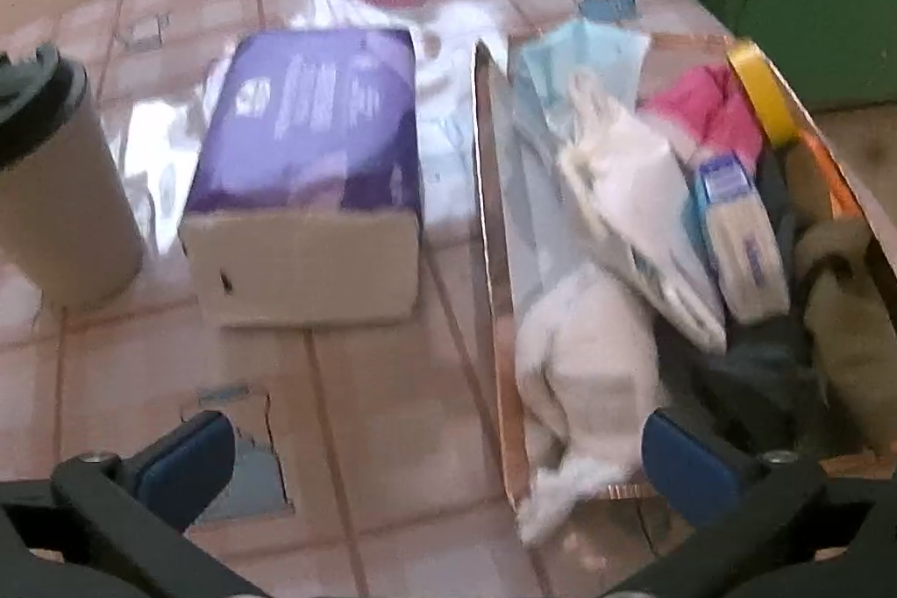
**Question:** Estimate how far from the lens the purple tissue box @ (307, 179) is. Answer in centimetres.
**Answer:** 25.3 centimetres.

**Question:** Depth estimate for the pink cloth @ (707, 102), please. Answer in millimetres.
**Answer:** 305 millimetres.

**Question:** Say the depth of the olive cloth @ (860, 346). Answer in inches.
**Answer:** 9.1 inches.

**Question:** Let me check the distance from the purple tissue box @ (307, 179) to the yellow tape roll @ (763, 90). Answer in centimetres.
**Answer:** 22.2 centimetres.

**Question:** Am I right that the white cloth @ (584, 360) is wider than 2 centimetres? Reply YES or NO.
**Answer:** YES.

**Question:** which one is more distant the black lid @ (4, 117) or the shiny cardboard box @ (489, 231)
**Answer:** The shiny cardboard box.

